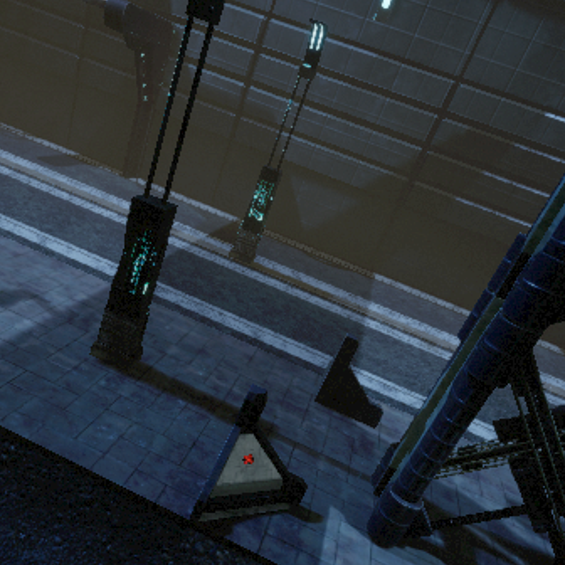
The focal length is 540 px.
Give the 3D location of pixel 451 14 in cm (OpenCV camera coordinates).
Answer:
(451, -727, 1755)

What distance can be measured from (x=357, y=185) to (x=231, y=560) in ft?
48.9

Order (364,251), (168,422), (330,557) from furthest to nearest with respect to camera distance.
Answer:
1. (364,251)
2. (168,422)
3. (330,557)

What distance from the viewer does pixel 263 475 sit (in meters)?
6.12

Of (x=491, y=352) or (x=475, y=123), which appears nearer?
(x=491, y=352)

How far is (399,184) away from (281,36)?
19.0ft

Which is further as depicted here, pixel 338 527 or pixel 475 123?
pixel 475 123

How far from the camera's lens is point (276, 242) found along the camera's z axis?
18.4 meters

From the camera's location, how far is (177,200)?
62.1ft

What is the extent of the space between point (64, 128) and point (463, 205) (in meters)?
14.2

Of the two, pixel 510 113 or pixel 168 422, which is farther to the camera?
pixel 510 113

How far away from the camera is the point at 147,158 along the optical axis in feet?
65.7

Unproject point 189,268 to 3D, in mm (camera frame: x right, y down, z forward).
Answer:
(-2323, -275, 13051)

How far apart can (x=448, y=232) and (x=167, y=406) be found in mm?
13713

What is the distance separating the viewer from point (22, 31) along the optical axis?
19.6 meters

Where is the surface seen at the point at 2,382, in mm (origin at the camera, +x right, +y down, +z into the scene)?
(-3627, 1283, 6401)

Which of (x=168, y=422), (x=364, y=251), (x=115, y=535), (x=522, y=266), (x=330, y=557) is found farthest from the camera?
(x=364, y=251)

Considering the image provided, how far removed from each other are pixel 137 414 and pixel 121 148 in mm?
15284

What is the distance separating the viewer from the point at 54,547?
5.25 metres

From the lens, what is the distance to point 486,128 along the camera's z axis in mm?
17954

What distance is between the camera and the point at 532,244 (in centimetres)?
614

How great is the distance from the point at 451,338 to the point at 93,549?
12.1 metres

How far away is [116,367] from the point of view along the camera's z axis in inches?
306
